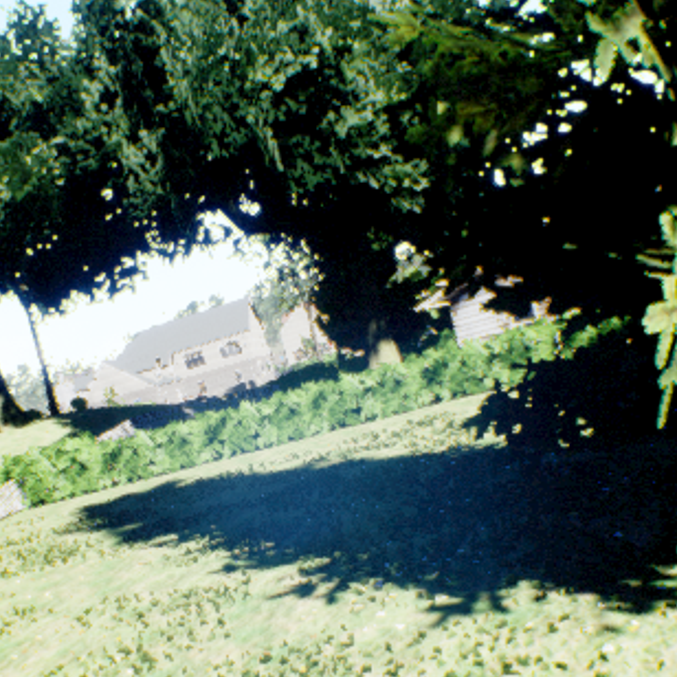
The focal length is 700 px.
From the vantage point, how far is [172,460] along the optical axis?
88.6ft

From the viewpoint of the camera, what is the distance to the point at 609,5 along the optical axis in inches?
266

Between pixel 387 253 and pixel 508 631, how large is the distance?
5602 cm

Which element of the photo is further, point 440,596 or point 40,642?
point 40,642

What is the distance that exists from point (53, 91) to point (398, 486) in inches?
1773

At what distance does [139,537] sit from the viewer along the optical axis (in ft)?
51.1

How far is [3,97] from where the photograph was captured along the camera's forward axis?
155ft

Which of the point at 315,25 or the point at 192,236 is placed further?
the point at 192,236

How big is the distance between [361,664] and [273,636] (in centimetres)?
159

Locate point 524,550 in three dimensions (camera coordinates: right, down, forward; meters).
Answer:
(2.26, 2.67, 8.78)

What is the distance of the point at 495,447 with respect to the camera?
15.7m

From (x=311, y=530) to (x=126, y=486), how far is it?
648 inches

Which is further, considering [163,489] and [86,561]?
[163,489]

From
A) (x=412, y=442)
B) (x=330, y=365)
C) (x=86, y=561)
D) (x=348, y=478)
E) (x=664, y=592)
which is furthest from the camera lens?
(x=330, y=365)

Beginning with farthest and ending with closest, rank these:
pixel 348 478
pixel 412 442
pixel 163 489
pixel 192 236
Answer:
pixel 192 236, pixel 163 489, pixel 412 442, pixel 348 478

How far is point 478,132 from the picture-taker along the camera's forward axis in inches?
286

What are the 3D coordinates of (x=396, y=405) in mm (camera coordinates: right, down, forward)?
(1976, 2567, 25836)

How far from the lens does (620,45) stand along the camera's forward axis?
5.62 meters

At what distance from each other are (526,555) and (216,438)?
19.7 m

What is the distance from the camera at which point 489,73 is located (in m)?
7.10

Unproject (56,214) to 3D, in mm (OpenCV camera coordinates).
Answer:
(-18102, -7710, 44519)

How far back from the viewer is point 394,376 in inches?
1029

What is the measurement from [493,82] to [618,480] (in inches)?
253
